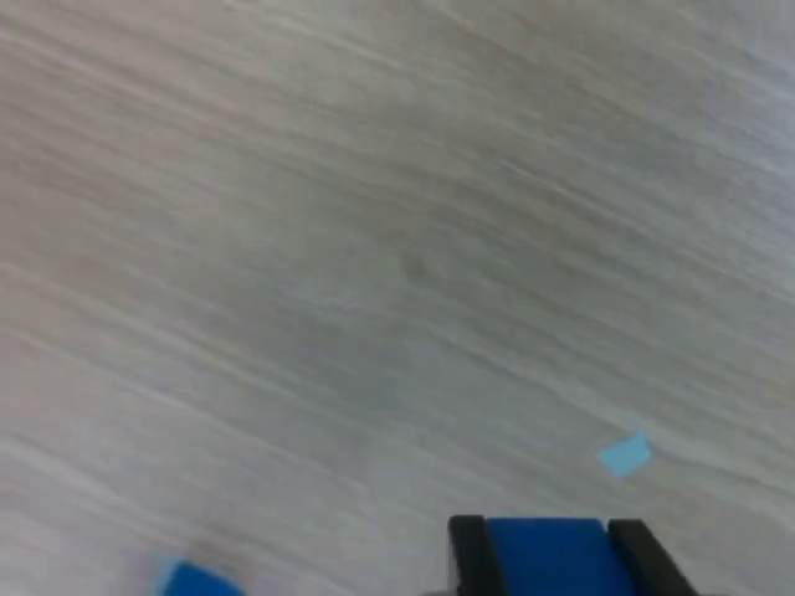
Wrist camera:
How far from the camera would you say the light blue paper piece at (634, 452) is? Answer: The z-distance from the camera to the light blue paper piece at (634, 452) is 23.7 centimeters.
